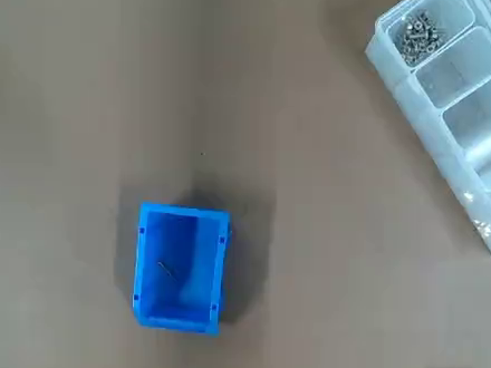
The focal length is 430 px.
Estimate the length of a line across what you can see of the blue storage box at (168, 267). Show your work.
Physical span ≈ 11.0 cm
Edges: (137, 264), (222, 273)
Span in pixels = √((222 - 137)² + (273 - 264)²) = 85 px
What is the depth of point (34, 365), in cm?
66.8
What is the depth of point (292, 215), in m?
0.607
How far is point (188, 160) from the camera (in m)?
0.607
